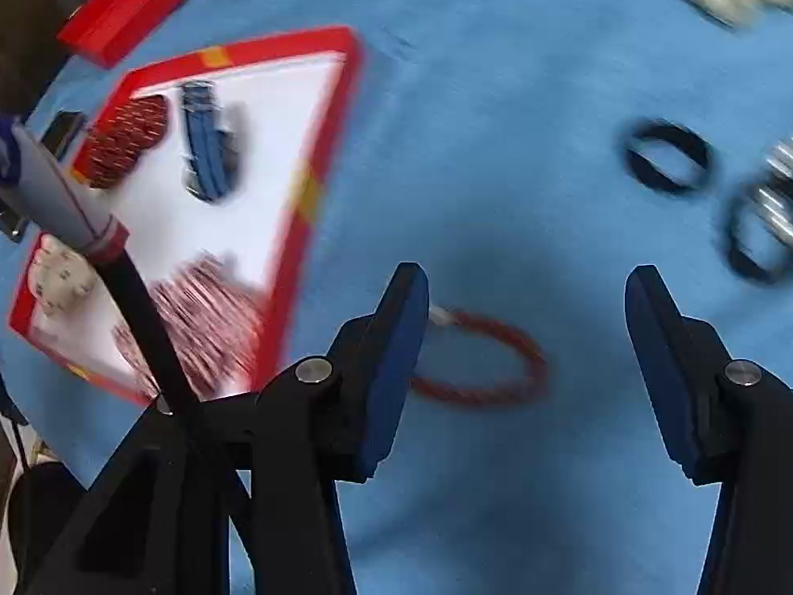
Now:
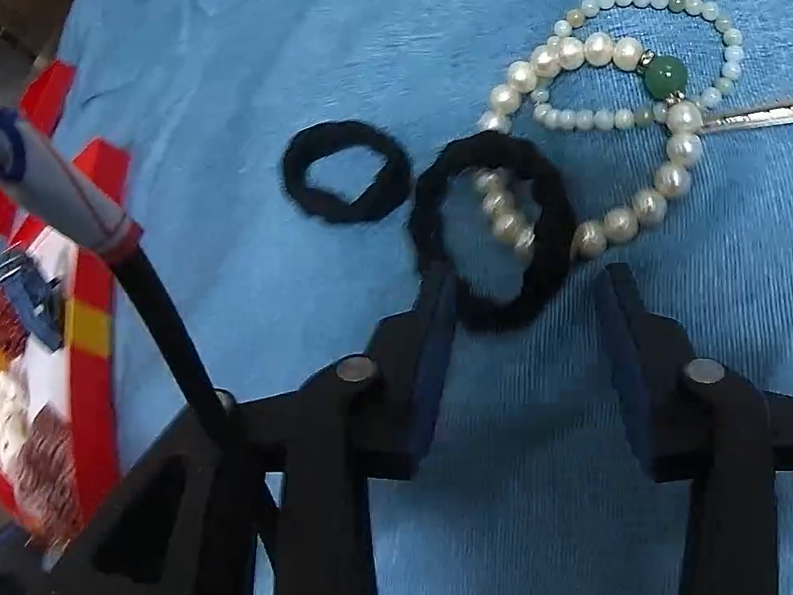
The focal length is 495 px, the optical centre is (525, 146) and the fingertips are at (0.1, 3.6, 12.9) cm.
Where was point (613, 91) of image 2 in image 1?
out of view
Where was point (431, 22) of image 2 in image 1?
[724, 84]
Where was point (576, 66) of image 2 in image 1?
out of view
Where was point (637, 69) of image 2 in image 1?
out of view
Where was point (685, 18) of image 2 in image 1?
out of view
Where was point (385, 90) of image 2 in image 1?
[692, 117]
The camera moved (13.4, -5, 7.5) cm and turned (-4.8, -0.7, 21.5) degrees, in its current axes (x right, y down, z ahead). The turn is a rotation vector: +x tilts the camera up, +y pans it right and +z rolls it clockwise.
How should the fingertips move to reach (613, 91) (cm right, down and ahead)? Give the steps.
Match in image 1: out of view, so can't triangulate
Depth: about 14.2 cm
Right of the camera = (x - centre x) * depth / focal length = (613 - 525) * 14.2 / 495 = 2.5 cm
Down from the camera = (y - centre y) * depth / focal length = (91 - 146) * 14.2 / 495 = -1.6 cm
From the fingertips = (right, down, depth) - fingertips = (2.5, -1.6, 14.2) - (0.1, 3.6, 12.9) = (2.4, -5.2, 1.3) cm
Would closing now pinch that exact spot? no
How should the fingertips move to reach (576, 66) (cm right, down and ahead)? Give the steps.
Match in image 1: out of view, so can't triangulate
Depth: about 14.6 cm
Right of the camera = (x - centre x) * depth / focal length = (576 - 525) * 14.6 / 495 = 1.5 cm
Down from the camera = (y - centre y) * depth / focal length = (66 - 146) * 14.6 / 495 = -2.4 cm
From the fingertips = (right, down, depth) - fingertips = (1.5, -2.4, 14.6) - (0.1, 3.6, 12.9) = (1.4, -6.0, 1.7) cm
Would closing now pinch that exact spot? no
